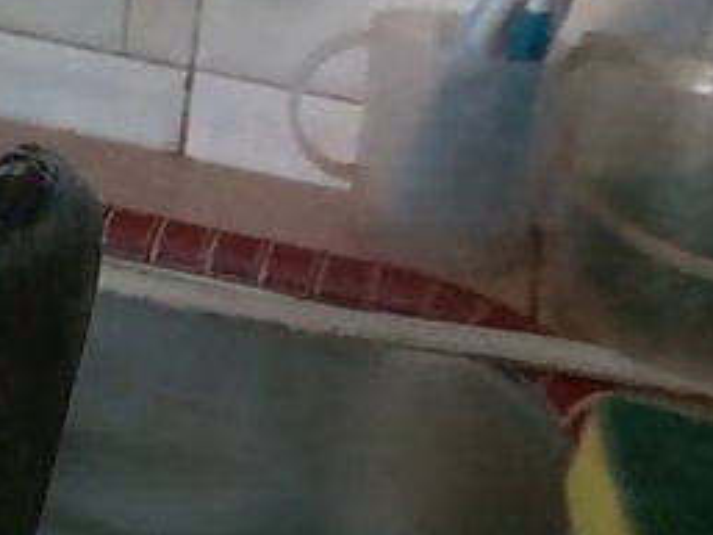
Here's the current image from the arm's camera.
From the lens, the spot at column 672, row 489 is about 0.245 m away.
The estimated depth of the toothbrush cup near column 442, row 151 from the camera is 0.369 m.
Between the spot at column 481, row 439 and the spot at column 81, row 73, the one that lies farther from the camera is the spot at column 81, row 73.
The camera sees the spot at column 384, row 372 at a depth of 0.363 m.
